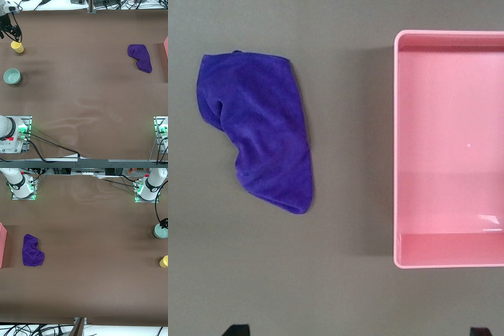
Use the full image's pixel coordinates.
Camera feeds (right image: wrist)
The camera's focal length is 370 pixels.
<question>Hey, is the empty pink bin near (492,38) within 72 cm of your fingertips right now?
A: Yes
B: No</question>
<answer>A</answer>
